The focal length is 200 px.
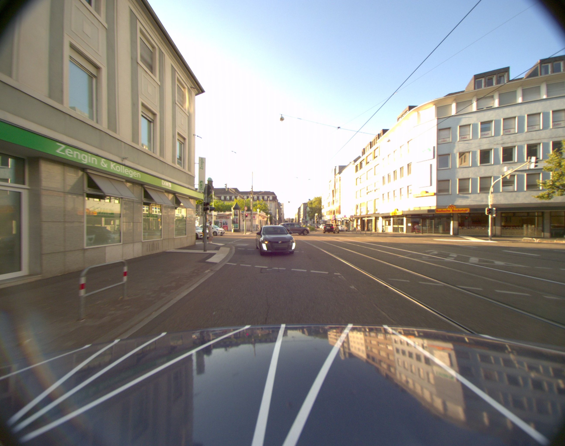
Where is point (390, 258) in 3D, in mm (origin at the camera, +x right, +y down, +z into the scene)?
(4895, 1528, 9077)

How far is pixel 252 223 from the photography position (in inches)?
1388

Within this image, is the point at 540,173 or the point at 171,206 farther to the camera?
the point at 540,173

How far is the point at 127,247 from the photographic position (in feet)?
26.6

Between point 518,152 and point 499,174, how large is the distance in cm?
256

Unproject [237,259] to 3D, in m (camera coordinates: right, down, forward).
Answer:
(-2.19, 1.61, 9.39)

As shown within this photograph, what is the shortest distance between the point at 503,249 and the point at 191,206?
20.0 metres

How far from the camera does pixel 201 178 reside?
14.2m

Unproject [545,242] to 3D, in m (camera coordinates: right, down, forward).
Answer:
(23.74, 1.57, 18.02)

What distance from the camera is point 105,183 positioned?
703cm

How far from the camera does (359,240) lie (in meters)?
18.5

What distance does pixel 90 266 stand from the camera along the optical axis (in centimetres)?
659

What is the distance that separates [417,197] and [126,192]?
29.3m

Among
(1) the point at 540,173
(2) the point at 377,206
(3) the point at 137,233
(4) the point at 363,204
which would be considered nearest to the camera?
(3) the point at 137,233

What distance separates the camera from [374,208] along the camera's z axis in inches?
1493

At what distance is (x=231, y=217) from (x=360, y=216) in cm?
2778

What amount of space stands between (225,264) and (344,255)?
5.72 metres

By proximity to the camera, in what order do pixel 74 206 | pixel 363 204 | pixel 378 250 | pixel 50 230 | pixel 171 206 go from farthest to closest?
pixel 363 204
pixel 378 250
pixel 171 206
pixel 74 206
pixel 50 230

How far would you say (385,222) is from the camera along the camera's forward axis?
110 ft

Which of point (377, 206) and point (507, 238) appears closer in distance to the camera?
point (507, 238)

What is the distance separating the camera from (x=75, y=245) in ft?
20.1

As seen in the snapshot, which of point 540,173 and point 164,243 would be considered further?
point 540,173

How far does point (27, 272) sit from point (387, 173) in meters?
38.1
